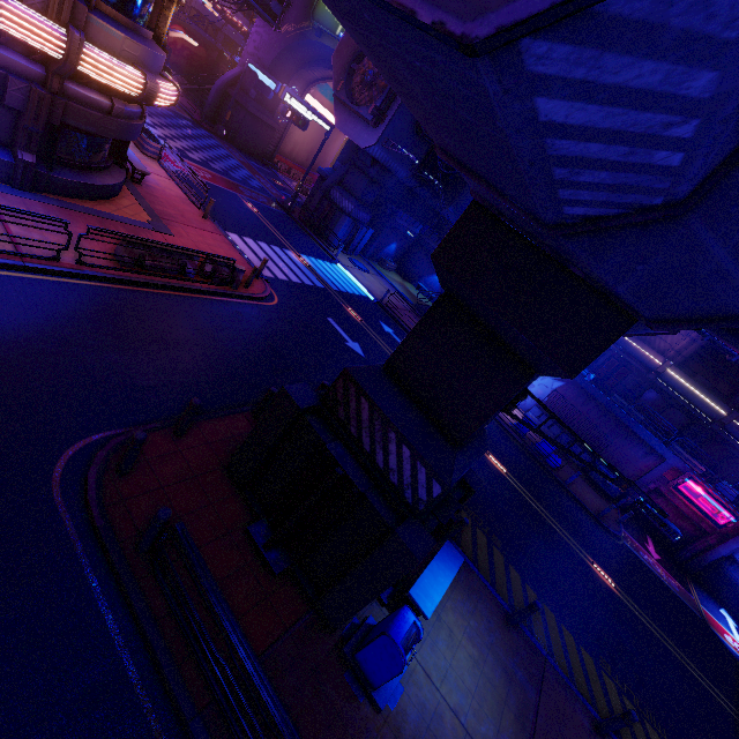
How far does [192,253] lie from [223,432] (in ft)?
24.4

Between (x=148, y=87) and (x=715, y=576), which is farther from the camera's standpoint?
(x=715, y=576)

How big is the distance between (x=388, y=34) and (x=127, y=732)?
778 cm

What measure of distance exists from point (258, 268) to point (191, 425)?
8502mm

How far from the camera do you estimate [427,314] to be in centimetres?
682

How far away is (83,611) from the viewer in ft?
17.6

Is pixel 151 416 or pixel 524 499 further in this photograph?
pixel 524 499

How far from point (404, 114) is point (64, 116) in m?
20.5

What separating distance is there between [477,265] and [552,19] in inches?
184

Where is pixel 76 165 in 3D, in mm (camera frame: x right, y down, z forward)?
(-10082, -7019, 12727)

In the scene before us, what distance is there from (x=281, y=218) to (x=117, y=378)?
22.9 metres

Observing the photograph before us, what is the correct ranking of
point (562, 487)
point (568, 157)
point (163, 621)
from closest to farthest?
point (568, 157)
point (163, 621)
point (562, 487)

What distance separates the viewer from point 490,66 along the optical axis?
62.2 inches

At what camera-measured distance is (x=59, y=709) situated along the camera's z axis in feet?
15.0

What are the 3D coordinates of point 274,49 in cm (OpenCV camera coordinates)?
(-919, -3092, 3566)

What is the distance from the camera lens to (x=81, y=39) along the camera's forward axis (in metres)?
9.75

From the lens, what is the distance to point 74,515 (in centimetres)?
615

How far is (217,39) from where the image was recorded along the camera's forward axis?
169ft

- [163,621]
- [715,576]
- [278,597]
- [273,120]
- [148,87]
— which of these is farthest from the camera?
[273,120]

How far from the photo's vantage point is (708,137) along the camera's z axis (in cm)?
222

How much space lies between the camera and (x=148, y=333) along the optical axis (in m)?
10.4

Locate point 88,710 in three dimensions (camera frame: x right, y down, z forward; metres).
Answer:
(-3.57, 4.34, 4.70)

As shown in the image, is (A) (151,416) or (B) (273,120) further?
(B) (273,120)
